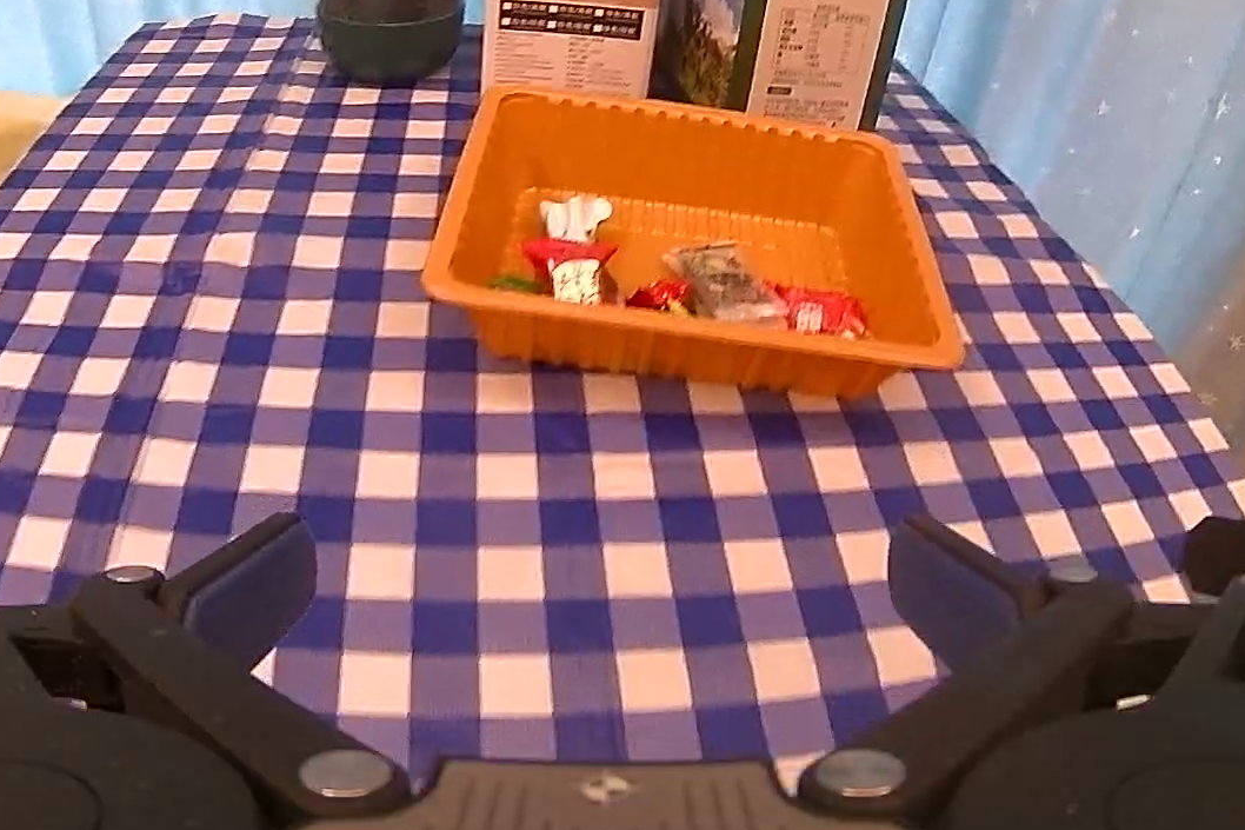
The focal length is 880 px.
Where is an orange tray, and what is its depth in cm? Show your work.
Position in the image: (910, 223)
Endpoints: (440, 213), (940, 276)
Size in pixels = sqrt((940 - 440)^2 + (276 - 213)^2) = 504 px
Actual size ≈ 27.7 cm
Depth = focal length * actual size / size in pixels = 880 * 27.7 / 504 = 48.4 cm
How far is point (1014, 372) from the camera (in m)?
0.509
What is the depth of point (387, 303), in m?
0.493
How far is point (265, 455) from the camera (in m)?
0.400
